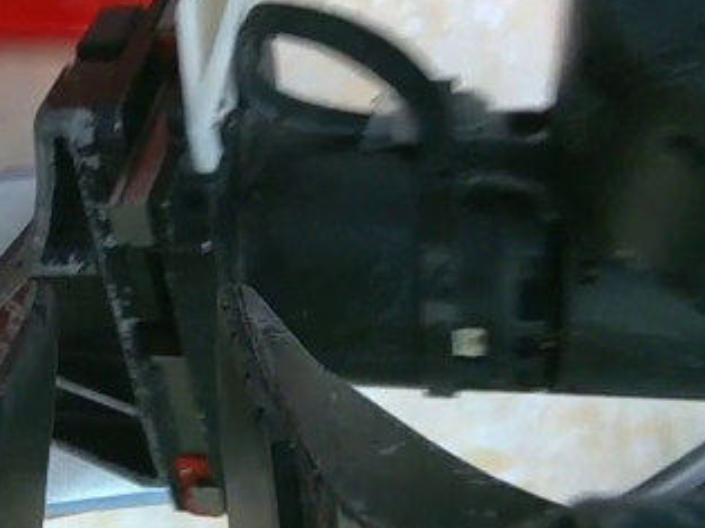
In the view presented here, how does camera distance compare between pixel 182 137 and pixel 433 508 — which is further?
pixel 182 137

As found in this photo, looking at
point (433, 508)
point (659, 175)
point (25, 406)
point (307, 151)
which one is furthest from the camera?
point (307, 151)

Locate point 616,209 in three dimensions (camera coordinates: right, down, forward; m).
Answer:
(0.034, -0.008, 0.139)

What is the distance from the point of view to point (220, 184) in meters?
0.165

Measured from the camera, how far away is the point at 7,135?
281 mm

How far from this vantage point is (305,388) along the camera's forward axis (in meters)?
0.104

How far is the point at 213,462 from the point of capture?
20.3 cm

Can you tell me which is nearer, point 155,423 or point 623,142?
point 623,142

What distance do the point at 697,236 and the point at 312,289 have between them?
2.78 inches

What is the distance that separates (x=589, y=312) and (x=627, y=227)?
4.1cm

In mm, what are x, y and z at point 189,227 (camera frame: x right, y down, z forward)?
(-27, -6, 160)

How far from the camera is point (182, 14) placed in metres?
0.156

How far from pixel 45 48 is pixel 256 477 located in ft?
0.743

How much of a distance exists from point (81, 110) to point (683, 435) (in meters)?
0.433

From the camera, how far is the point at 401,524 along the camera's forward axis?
0.221ft

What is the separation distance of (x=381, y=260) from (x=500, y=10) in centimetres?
32.0

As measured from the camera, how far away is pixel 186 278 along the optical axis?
0.168m

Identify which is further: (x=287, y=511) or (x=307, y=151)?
(x=307, y=151)

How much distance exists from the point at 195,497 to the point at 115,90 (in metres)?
0.090

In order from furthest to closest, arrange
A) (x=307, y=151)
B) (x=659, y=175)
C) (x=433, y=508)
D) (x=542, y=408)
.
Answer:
(x=542, y=408)
(x=307, y=151)
(x=659, y=175)
(x=433, y=508)

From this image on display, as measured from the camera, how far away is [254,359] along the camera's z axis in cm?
11.4

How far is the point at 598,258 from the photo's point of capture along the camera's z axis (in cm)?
17.5

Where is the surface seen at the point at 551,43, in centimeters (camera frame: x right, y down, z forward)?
(9.4, -10.8, 49.6)
